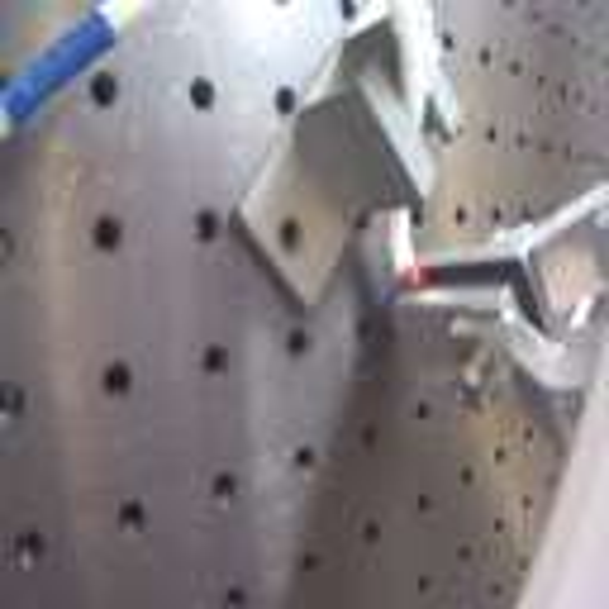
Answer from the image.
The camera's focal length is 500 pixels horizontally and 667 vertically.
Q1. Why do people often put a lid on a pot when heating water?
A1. A lid keeps the heat in, so the water boils sooner.

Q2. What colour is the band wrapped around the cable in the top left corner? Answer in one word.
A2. Blue

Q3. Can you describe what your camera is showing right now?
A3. A blurry view of a metal surface dotted with rows of holes, with an angled grey metal bracket, a metal mechanism on the right and a pale cable with a blue band at the top left.

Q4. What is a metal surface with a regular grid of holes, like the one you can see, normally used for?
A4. Mounting equipment

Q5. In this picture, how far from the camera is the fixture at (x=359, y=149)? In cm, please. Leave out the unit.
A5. 12.5

